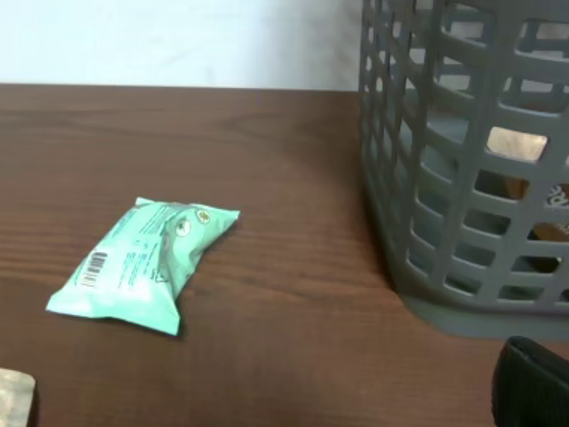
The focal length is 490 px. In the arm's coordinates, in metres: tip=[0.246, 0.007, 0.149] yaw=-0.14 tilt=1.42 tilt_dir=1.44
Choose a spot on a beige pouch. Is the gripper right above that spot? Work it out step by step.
Beige pouch: at (5, 400)
Spot straight below the gripper: below the image
Offset right in the image ~ -0.109 m
Offset up in the image ~ 0.088 m
Image right, in the arm's axes = (cos(yaw), sin(yaw)) = (cos(-0.14), sin(-0.14)) = (0.990, -0.140)
Image up, in the arm's axes = (-sin(yaw), cos(yaw)) = (0.140, 0.990)
Move = offset right * image right + offset up * image up = -0.109 * (0.990, -0.140) + 0.088 * (0.140, 0.990) = (-0.096, 0.102) m
Goal = tip + move = (0.246, 0.007) + (-0.096, 0.102) = (0.150, 0.109) m
Distance to move = sqrt((-0.096)**2 + 0.102**2) = 0.140 m
Lined up (within 0.02 m)? 0.140 >= 0.02, so no
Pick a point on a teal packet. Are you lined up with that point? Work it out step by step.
Teal packet: at (145, 266)
Spot straight below the gripper: below the image
Offset right in the image ~ -0.042 m
Offset up in the image ~ 0.161 m
Image right, in the arm's axes = (cos(yaw), sin(yaw)) = (cos(-0.14), sin(-0.14)) = (0.990, -0.140)
Image up, in the arm's axes = (-sin(yaw), cos(yaw)) = (0.140, 0.990)
Move = offset right * image right + offset up * image up = -0.042 * (0.990, -0.140) + 0.161 * (0.140, 0.990) = (-0.019, 0.165) m
Goal = tip + move = (0.246, 0.007) + (-0.019, 0.165) = (0.227, 0.172) m
Distance to move = sqrt((-0.019)**2 + 0.165**2) = 0.166 m
Lined up (within 0.02 m)? 0.166 >= 0.02, so no
